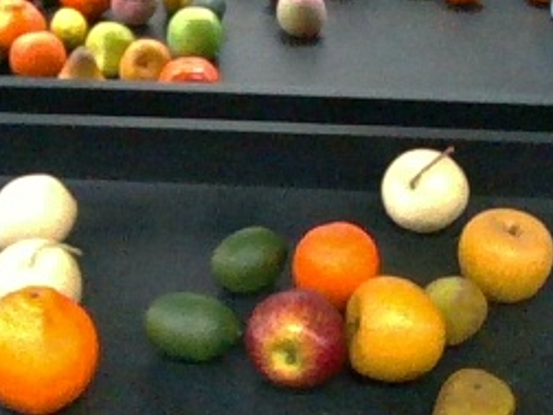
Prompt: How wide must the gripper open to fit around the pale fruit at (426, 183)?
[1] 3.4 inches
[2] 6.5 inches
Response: 1

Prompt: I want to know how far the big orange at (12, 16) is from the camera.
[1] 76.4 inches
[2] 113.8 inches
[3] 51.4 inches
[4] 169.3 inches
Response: 3

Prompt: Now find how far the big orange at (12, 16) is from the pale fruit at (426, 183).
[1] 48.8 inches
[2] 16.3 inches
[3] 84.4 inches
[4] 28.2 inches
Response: 4

